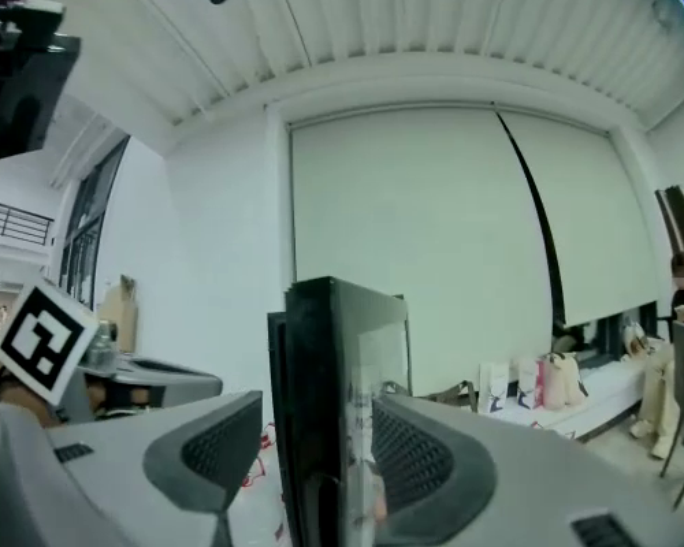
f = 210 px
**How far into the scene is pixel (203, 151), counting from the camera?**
Approximately 1.436 m

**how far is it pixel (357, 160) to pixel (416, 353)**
Approximately 1.314 m

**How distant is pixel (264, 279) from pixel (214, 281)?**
Approximately 0.389 m

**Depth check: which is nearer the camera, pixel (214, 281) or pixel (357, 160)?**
Pixel (214, 281)

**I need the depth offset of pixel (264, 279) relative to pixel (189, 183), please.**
Approximately -0.281 m

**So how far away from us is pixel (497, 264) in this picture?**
Approximately 1.186 m

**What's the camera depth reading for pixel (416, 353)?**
Approximately 1.123 m

